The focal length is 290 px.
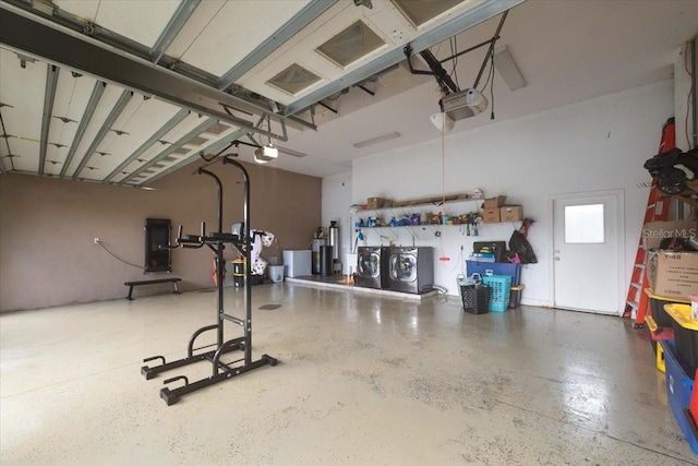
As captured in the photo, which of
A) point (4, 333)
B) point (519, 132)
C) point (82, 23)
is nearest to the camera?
point (82, 23)

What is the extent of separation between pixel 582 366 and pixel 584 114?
4.02 m

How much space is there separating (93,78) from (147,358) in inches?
96.7

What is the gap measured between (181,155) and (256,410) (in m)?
3.66

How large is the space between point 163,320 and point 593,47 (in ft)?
22.0

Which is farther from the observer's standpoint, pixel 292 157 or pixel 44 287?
pixel 292 157

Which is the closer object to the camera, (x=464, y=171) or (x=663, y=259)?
(x=663, y=259)

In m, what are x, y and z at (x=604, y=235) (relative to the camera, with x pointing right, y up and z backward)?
(3.94, -0.03, -4.55)

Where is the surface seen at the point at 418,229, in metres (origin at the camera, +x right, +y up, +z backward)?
(1.59, 0.07, -6.75)

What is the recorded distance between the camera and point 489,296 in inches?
191

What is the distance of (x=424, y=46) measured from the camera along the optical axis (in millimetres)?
1762

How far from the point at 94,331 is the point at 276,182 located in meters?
5.84

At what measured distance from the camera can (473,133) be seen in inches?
233

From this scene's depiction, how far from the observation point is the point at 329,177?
32.9 ft

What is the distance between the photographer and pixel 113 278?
6.21 m

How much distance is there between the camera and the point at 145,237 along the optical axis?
6574 millimetres

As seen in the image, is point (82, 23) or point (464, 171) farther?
point (464, 171)

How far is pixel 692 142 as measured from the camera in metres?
3.26

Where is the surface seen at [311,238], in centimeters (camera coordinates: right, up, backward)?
(-126, -18, -984)

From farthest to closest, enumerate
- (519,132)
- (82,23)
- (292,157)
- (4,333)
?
(292,157) → (519,132) → (4,333) → (82,23)

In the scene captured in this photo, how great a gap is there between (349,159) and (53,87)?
622cm

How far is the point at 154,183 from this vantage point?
671 cm

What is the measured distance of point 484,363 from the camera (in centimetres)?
280
